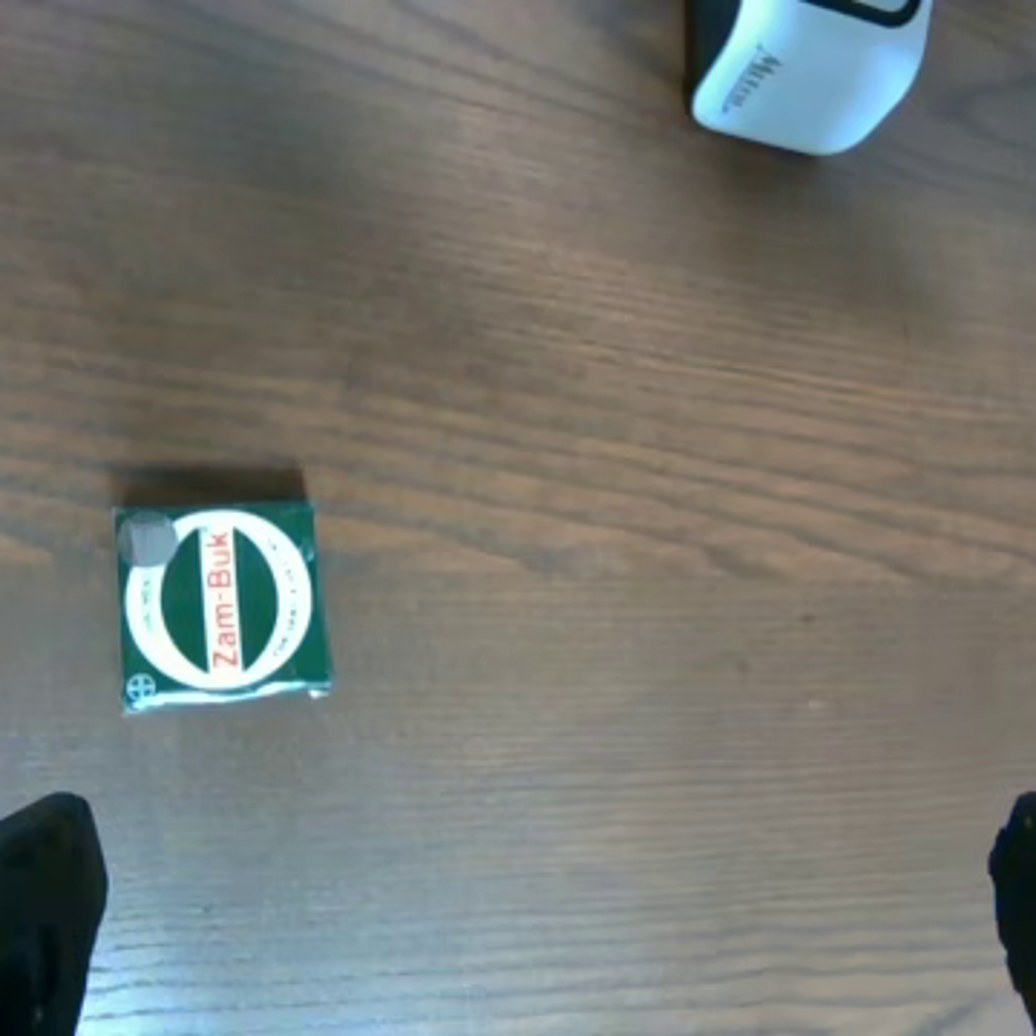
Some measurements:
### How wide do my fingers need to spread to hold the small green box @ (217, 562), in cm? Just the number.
5.9

